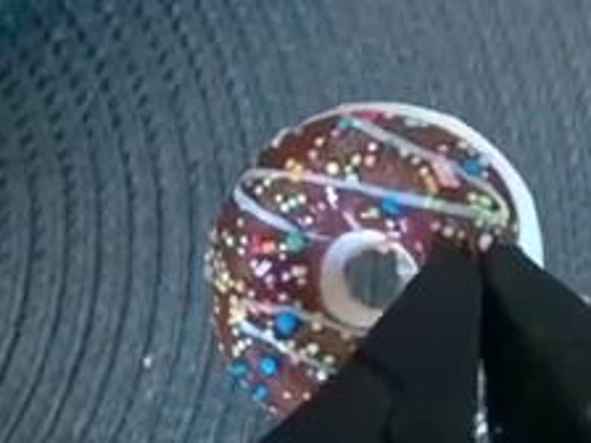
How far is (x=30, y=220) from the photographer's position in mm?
157

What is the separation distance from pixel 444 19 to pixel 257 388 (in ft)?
0.260

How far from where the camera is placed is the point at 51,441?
0.152m

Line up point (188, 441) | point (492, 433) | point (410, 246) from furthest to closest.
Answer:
point (188, 441)
point (410, 246)
point (492, 433)

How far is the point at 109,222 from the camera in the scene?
0.157 metres

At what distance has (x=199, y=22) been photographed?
16.2cm

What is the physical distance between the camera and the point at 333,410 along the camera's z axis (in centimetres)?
6.6

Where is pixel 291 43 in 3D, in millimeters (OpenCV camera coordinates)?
(0, -34, 161)

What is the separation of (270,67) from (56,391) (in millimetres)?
68

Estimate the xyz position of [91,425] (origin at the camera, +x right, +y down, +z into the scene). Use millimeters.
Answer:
(-34, 34, 152)

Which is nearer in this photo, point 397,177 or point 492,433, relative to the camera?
point 492,433

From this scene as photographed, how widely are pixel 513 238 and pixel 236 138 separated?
6.5 cm

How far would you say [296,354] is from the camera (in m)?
0.123

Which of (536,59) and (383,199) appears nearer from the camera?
(383,199)

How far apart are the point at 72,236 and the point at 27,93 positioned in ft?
0.091

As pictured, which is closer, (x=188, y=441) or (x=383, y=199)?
(x=383, y=199)

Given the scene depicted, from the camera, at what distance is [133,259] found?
0.156m

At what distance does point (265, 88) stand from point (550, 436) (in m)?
0.102

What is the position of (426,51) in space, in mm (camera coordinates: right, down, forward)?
(25, -33, 161)

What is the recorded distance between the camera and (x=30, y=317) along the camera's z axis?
0.508 ft

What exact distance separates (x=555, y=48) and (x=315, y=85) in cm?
4.8

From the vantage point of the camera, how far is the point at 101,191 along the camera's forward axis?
15.8 cm

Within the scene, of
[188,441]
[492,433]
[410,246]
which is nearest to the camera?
[492,433]
